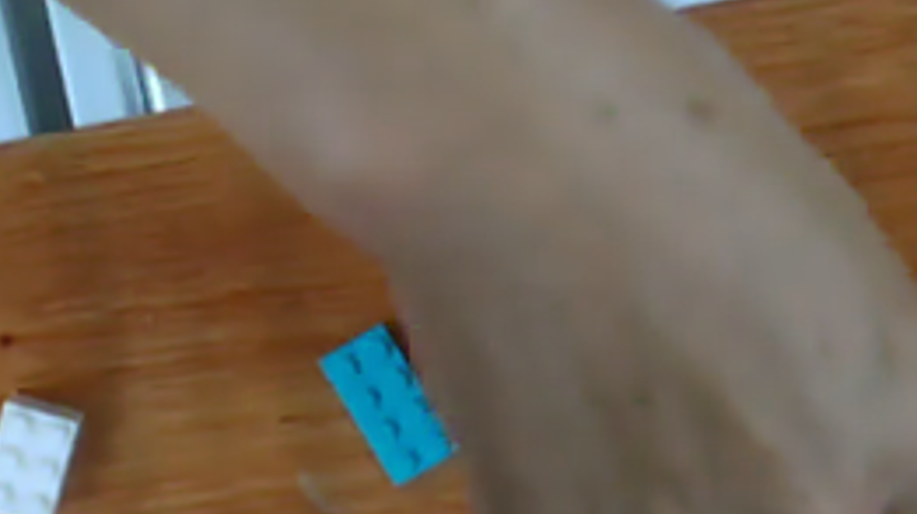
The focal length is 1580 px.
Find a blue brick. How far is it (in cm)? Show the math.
Pixel: (372, 372)
Edge pixels: (352, 345), (428, 470)
Span in pixels = sqrt((428 - 352)^2 + (470 - 345)^2) = 146 px
Real span ≈ 3.2 cm
Depth = focal length * real span / span in pixels = 1580 * 3.2 / 146 = 34.6 cm
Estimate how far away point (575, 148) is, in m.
0.221
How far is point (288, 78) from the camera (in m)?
0.220
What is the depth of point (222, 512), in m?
0.343
